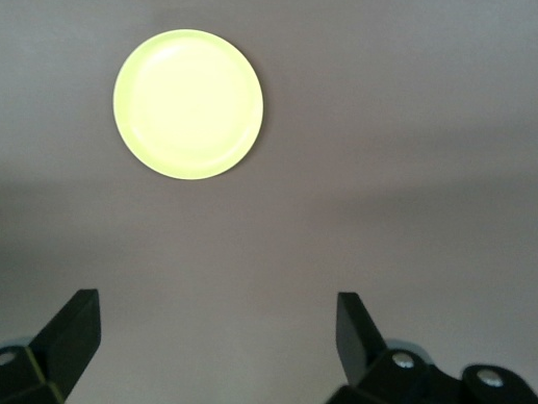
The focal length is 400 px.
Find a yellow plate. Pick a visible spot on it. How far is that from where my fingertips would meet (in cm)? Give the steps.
Where the fingertips would meet: pixel (222, 302), depth ≈ 16.4 cm
Yellow plate: pixel (187, 99), depth ≈ 50.8 cm
Ahead = object depth − fingertip depth = 50.8 − 16.4 = 34.4 cm
Right of the fingertips ≈ -6.7 cm
Down from the fingertips ≈ -13.1 cm
Total distance = √(ahead² + right² + down²) = √(34.4² + (-6.7)² + (-13.1)²) = 37.4 cm
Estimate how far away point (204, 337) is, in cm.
58.7
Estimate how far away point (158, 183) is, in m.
0.54
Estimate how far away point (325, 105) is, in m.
0.51
